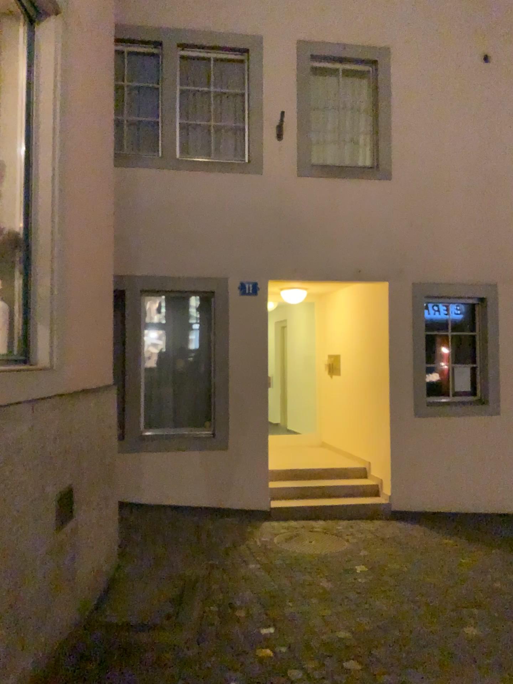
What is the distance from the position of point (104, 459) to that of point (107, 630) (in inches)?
49.1

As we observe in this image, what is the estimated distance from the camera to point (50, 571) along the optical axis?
2.92 metres

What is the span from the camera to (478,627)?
352 centimetres

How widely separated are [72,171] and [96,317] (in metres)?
1.04

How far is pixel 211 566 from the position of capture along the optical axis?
4473mm

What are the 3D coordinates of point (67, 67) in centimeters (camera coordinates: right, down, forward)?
(-114, -161, 344)

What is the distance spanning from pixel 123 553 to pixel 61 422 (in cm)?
195

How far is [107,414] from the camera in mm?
4414

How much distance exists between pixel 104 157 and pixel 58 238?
1.33m

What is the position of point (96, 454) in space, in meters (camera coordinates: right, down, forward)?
(-1.11, 0.83, 3.99)

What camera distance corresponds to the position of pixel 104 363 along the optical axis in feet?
14.1

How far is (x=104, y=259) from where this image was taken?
171 inches

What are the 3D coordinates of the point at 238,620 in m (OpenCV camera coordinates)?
(-0.11, 1.76, 3.52)

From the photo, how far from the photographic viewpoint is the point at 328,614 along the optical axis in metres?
3.62

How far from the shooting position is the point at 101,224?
4.28 metres

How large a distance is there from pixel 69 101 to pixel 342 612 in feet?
12.1

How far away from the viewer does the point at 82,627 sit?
337 cm
